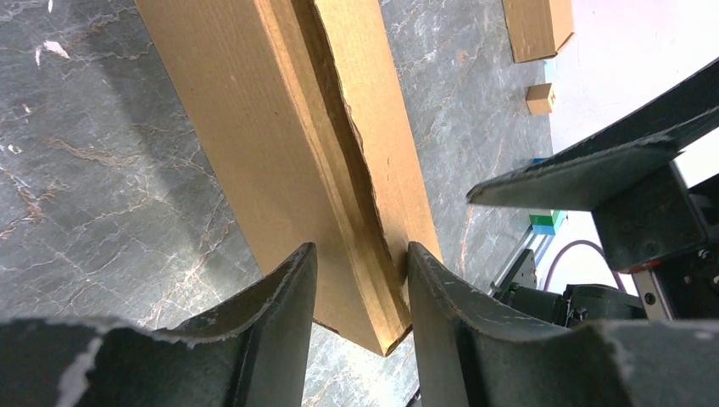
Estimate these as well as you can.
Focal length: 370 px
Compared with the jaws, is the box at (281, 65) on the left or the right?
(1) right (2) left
2
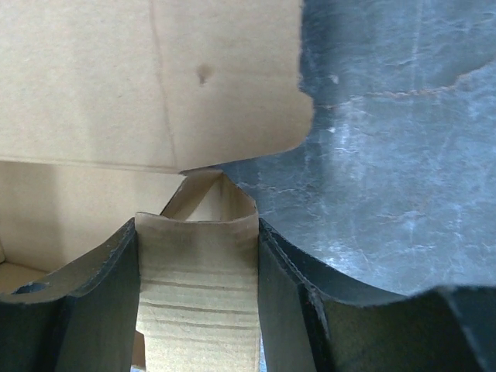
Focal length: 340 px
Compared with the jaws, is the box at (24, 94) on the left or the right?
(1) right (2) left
2
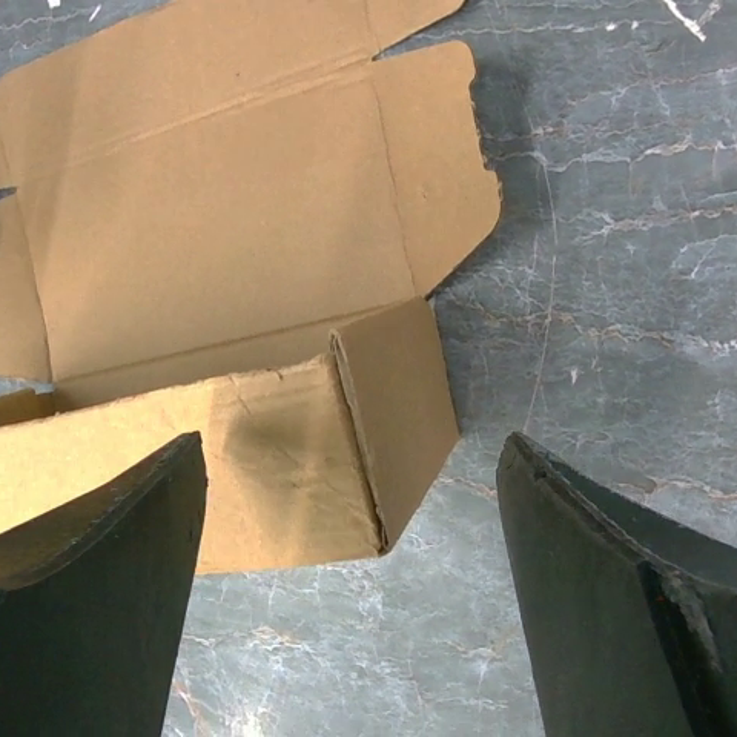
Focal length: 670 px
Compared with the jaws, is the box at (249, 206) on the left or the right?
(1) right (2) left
2
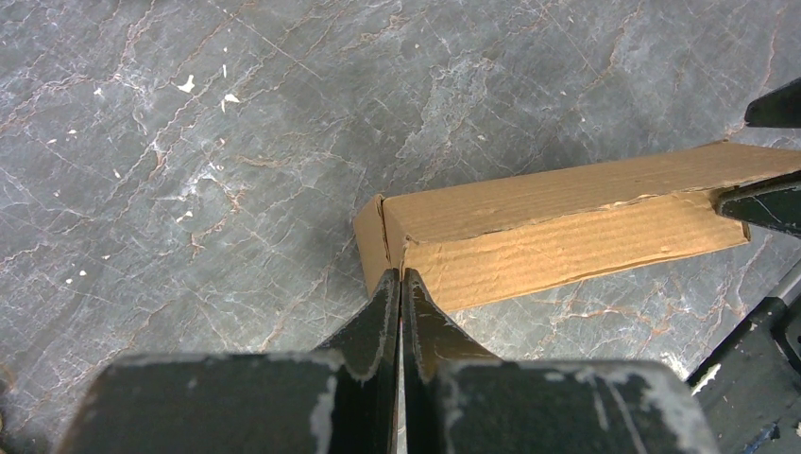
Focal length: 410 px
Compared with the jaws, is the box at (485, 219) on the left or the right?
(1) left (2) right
2
